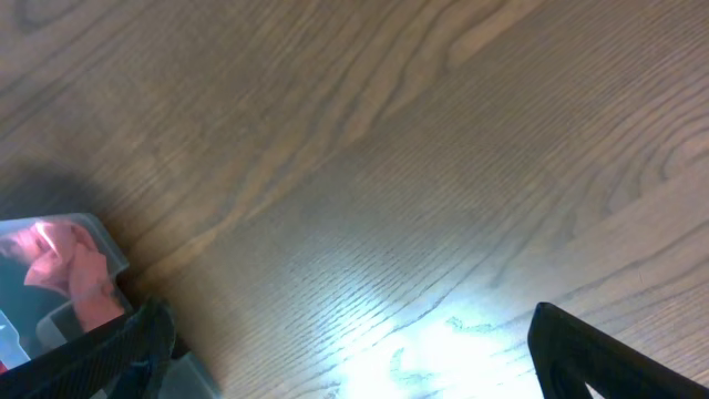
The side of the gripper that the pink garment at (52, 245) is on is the left.
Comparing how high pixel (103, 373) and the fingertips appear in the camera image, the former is lower.
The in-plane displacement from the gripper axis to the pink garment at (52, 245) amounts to 24.0 centimetres to the left and 8.2 centimetres down.
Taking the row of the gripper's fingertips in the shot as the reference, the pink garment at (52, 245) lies above it.
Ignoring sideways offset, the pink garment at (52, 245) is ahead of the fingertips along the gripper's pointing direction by 17.0 centimetres.
